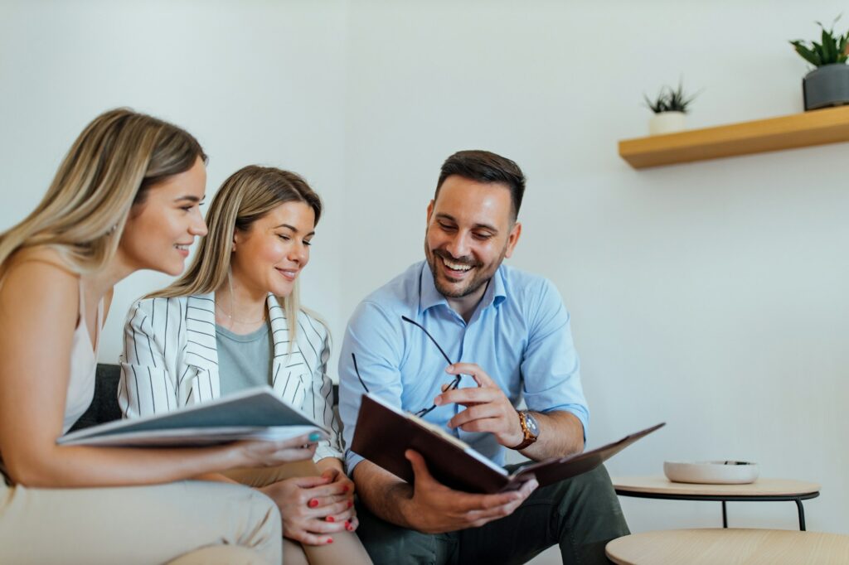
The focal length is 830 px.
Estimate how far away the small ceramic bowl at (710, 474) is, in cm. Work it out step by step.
Opposite edges: (663, 472), (758, 472)
Real size ≈ 24.0 cm
Size in the image = 758 − 663 = 95 px
Distance from the camera = focal length × real size / size in the image = 830 × 24.0 / 95 = 209.7 cm
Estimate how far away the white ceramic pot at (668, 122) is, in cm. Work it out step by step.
Opposite edges: (649, 125), (687, 120)
Real size ≈ 12.6 cm
Size in the image = √((687 − 649)² + (125 − 120)²) = 38 px
Distance from the camera = focal length × real size / size in the image = 830 × 12.6 / 38 = 275.2 cm
